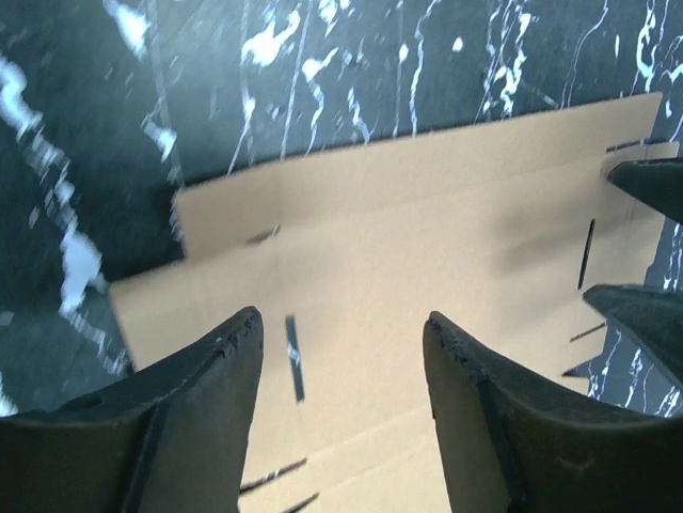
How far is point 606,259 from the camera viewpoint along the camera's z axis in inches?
11.69

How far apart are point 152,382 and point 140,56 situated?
0.346ft

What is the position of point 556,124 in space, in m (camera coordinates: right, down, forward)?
(0.109, -0.067, 0.232)

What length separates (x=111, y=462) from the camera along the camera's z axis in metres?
0.055

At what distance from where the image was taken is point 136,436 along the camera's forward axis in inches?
2.42

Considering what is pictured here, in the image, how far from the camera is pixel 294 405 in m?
0.225

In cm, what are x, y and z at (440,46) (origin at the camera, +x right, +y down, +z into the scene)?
(4.0, -8.5, 18.7)

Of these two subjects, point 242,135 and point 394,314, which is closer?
point 242,135

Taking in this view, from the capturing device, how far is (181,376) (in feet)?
0.290

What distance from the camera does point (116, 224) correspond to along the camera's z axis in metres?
0.158

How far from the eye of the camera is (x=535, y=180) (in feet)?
0.789

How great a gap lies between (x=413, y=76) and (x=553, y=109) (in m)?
0.087

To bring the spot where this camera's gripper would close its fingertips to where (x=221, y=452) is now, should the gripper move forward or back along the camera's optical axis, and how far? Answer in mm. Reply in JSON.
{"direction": "back", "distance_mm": 48}

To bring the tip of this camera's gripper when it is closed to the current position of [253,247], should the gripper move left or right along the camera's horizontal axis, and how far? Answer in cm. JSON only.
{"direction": "left", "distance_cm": 3.5}

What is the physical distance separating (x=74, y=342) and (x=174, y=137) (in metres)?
0.082

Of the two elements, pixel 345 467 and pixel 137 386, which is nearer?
pixel 137 386

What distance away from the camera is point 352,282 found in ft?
0.696

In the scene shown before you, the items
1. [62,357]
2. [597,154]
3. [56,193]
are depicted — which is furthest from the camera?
[597,154]

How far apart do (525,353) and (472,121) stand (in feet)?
0.540

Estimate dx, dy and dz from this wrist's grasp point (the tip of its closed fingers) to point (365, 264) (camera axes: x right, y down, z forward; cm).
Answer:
(1.1, -1.5, 6.3)

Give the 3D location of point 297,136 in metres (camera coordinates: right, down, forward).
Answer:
(-0.017, -0.045, 0.175)

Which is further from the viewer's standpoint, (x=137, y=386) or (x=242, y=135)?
(x=242, y=135)

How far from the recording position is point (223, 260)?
180mm

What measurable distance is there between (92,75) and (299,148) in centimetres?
7.1

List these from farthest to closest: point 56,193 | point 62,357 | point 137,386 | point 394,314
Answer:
1. point 394,314
2. point 62,357
3. point 56,193
4. point 137,386

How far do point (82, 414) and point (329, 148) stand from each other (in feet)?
0.452

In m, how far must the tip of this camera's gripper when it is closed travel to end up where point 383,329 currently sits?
0.088
